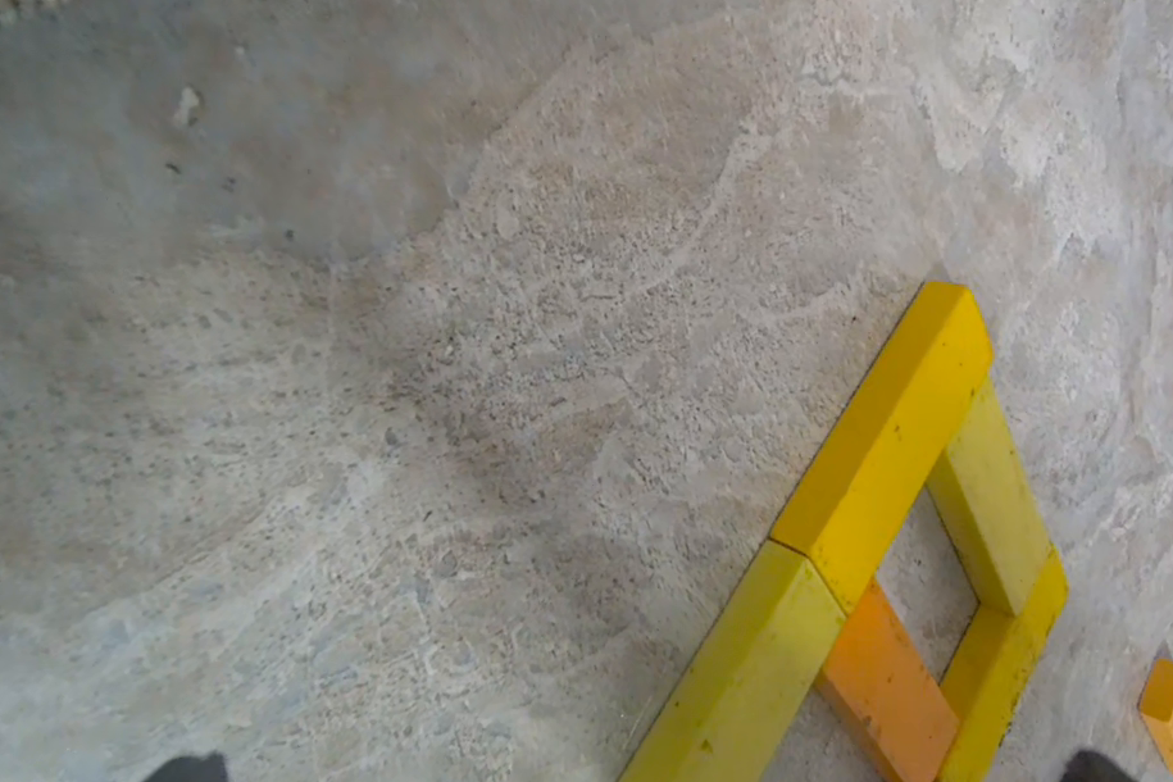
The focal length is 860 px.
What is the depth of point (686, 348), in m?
0.19
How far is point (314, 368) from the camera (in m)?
0.14
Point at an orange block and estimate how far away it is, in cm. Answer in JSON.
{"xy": [881, 691], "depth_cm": 24.2}
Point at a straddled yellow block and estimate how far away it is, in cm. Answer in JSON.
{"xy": [846, 509], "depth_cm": 21.8}
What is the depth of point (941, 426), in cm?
24.2
